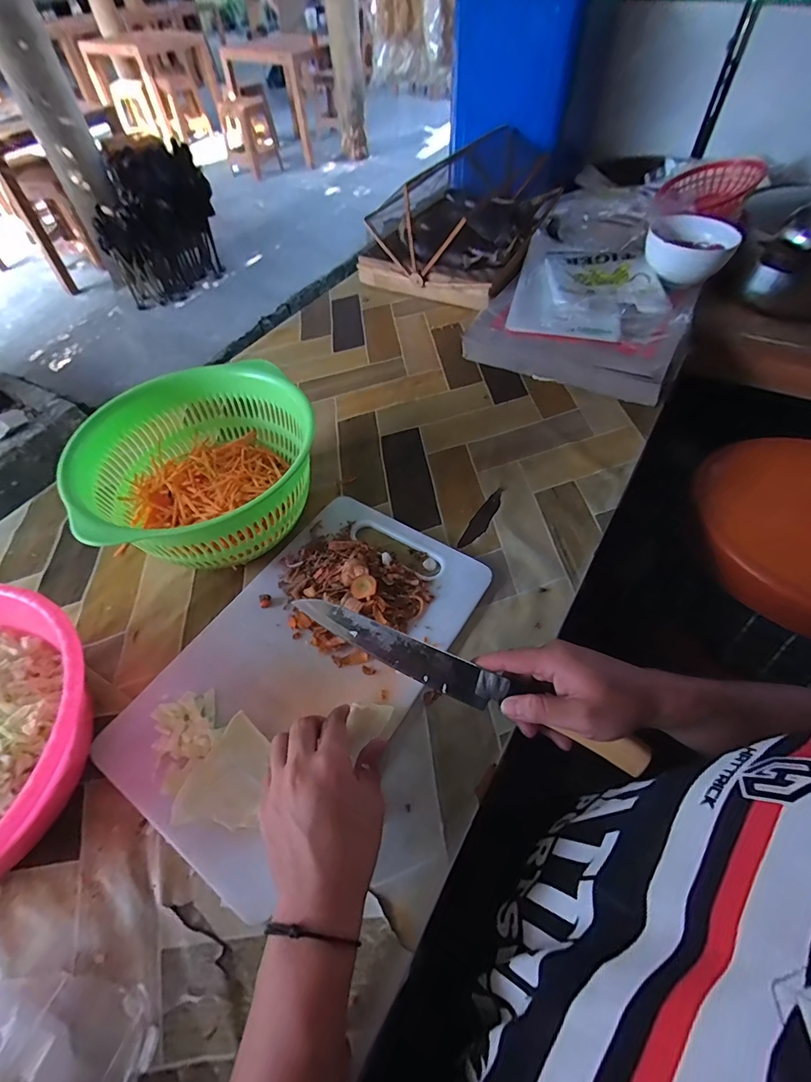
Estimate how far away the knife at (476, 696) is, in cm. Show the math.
Opposite edges: (294, 605), (651, 757)
Real size parallel to the image plane ≈ 29.9 cm
Size in pixels = sqrt((651 - 294)^2 + (757 - 605)^2) = 388 px
Focal length ≈ 450 px
Distance from the camera = focal length * real size / size in pixels = 450 * 29.9 / 388 = 34.7 cm
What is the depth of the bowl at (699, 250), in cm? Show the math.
Opposite edges: (644, 242), (742, 242)
Real size parallel to the image plane ≈ 14.8 cm
Size in pixels = 742 - 644 = 98 px
Distance from the camera = focal length * real size / size in pixels = 450 * 14.8 / 98 = 68.0 cm
